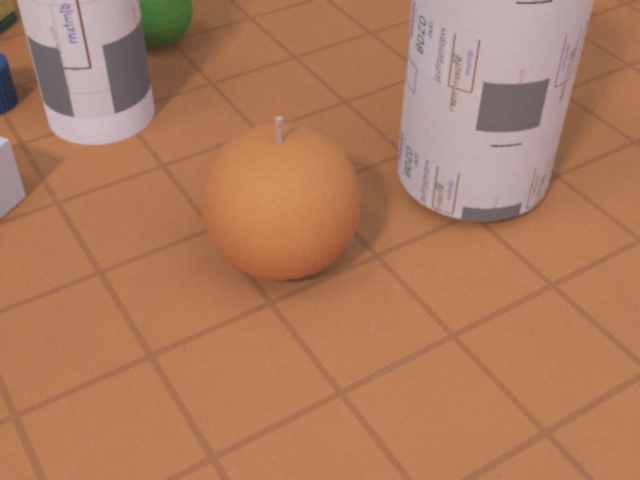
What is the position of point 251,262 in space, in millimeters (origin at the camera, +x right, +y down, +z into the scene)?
(-25, 8, 306)

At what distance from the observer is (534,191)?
0.348m

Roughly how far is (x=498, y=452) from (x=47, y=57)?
24.6cm

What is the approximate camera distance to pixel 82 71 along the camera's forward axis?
36.7 cm

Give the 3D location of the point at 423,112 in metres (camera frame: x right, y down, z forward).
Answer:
(0.040, -0.049, 0.329)

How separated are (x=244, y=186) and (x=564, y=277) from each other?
13.2 centimetres

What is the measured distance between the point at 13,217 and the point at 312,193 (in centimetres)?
14.0

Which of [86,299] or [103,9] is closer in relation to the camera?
[86,299]

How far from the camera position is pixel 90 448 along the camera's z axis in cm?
27.5

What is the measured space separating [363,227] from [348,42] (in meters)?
0.149

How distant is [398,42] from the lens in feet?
1.521

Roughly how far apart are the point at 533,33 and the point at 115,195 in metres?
0.186

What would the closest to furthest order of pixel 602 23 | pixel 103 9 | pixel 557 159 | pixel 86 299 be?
pixel 86 299 < pixel 103 9 < pixel 557 159 < pixel 602 23

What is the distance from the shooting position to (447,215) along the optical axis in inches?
13.82

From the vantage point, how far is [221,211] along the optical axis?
30.1cm

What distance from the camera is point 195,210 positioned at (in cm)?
36.1

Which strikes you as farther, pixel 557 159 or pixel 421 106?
pixel 557 159

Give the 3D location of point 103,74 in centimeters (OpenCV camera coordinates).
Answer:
(-9.4, -7.2, 37.1)

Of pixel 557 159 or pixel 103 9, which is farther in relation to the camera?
pixel 557 159

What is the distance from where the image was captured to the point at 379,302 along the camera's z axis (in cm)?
32.3

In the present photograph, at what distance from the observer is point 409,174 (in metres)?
0.356

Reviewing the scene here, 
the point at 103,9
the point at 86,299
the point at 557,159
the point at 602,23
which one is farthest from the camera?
the point at 602,23

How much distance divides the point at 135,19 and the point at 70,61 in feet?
0.111
